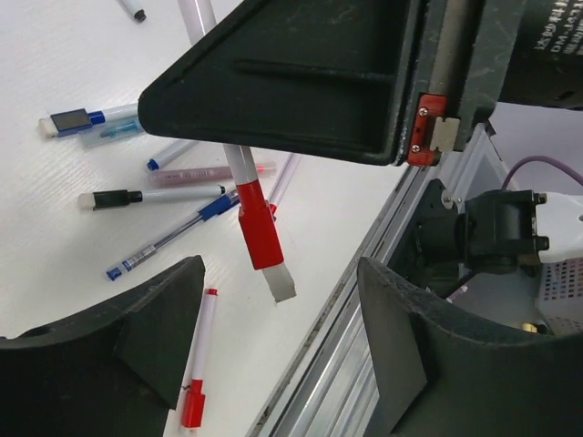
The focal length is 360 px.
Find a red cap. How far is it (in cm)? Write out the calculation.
Position in the image: (256, 218)
Opposite edges: (246, 184), (269, 266)
Size in the image = √((269 − 246)² + (266 − 184)²) = 85 px
Physical size ≈ 3.2 cm
Distance = focal length × physical size / size in the image = 360 × 3.2 / 85 = 13.6 cm
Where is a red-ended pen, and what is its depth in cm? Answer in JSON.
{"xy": [193, 411], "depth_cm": 26.8}
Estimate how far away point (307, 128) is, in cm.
11.0
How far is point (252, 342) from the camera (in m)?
0.32
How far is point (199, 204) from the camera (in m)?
0.30
